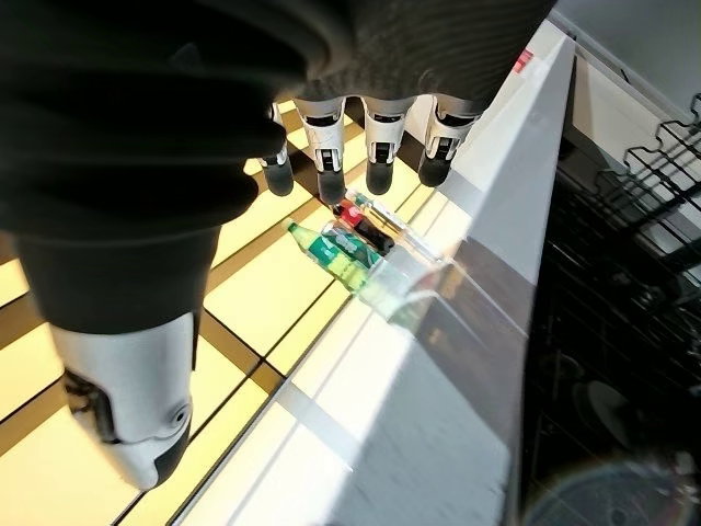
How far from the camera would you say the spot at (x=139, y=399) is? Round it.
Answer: Around 7 cm
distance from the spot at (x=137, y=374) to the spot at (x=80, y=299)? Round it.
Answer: Around 2 cm
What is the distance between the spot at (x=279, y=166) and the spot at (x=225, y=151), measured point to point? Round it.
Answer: Around 13 cm
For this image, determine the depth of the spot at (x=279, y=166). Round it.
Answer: Around 18 cm
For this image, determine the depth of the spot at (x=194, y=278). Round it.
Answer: Around 7 cm
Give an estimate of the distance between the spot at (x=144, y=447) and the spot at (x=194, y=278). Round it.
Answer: Around 4 cm
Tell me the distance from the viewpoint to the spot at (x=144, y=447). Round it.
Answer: Around 7 cm
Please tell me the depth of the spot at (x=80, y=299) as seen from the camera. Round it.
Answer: Around 5 cm
